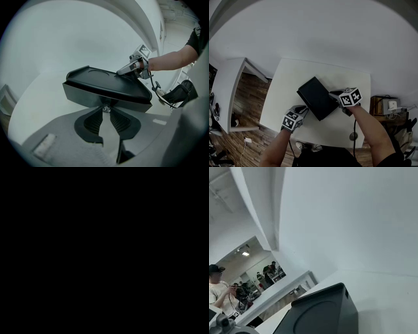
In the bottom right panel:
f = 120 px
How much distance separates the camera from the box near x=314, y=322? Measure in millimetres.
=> 136 millimetres
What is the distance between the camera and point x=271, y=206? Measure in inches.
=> 44.9 inches
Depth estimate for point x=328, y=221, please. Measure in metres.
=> 0.469 metres
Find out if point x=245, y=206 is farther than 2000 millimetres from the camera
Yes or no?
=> yes
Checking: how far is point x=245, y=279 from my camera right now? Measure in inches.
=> 174.1 inches
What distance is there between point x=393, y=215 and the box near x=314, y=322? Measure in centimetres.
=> 25.5 centimetres
